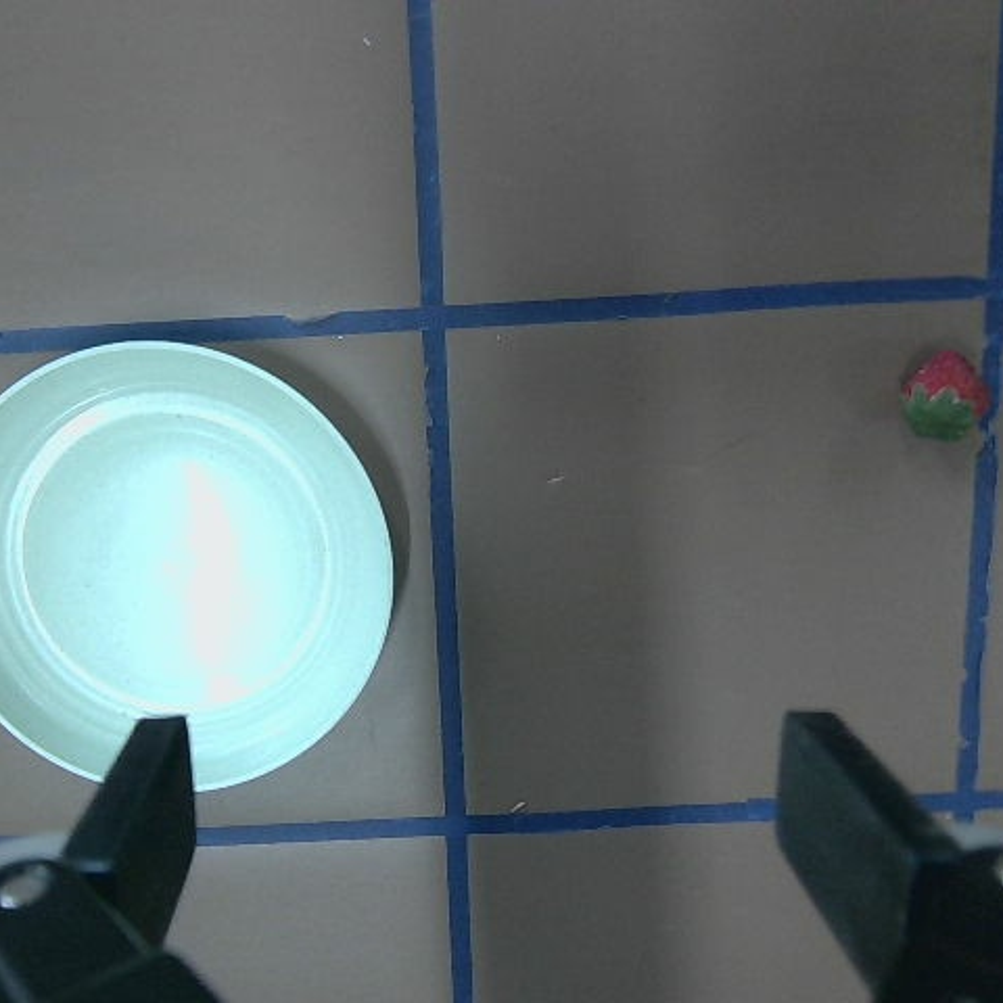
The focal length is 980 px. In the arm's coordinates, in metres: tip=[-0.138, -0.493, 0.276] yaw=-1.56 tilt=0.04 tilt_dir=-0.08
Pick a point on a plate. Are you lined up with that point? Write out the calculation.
Plate: at (157, 542)
Where the gripper would land: (451, 481)
Gap right in the picture ≈ -0.130 m
Gap up in the picture ≈ -0.026 m
Picture right, in the arm's axes = (cos(yaw), sin(yaw)) = (cos(-1.56), sin(-1.56)) = (0.011, -1.000)
Picture up, in the arm's axes = (-sin(yaw), cos(yaw)) = (1.000, 0.011)
Move = gap right × picture right + gap up × picture up = -0.130 × (0.011, -1.000) + (-0.026) × (1.000, 0.011) = (-0.027, 0.130) m
New position = tip + move = (-0.138, -0.493) + (-0.027, 0.130) = (-0.165, -0.363) m
Length of the move = √((-0.027)² + 0.130²) = 0.133 m
Lined up (within 0.02 m)? 0.133 ≥ 0.02, so no
